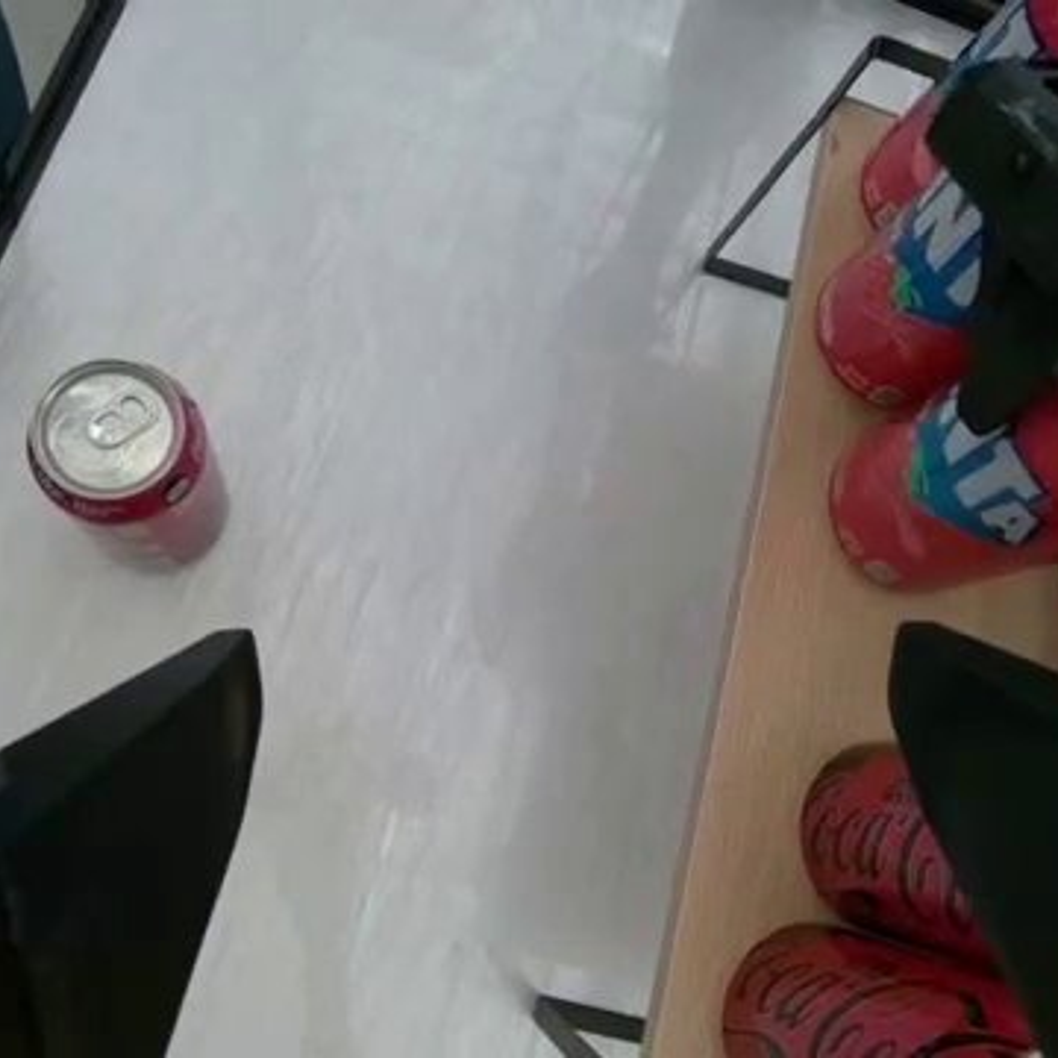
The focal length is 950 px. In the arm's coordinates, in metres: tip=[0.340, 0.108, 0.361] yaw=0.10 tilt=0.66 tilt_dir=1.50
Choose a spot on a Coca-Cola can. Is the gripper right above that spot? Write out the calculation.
Coca-Cola can: pixel (127, 454)
Spot straight below the gripper: (402, 779)
Gap right in the image ≈ -0.113 m
Gap up in the image ≈ 0.114 m
Image right, in the arm's axes = (cos(yaw), sin(yaw)) = (cos(0.10), sin(0.10)) = (0.995, 0.100)
Image up, in the arm's axes = (-sin(yaw), cos(yaw)) = (-0.100, 0.995)
Move = gap right × image right + gap up × image up = -0.113 × (0.995, 0.100) + 0.114 × (-0.100, 0.995) = (-0.124, 0.102) m
New position = tip + move = (0.340, 0.108) + (-0.124, 0.102) = (0.216, 0.210) m
Distance to move = √((-0.124)² + 0.102²) = 0.161 m
Lined up (within 0.02 m)? 0.161 ≥ 0.02, so no
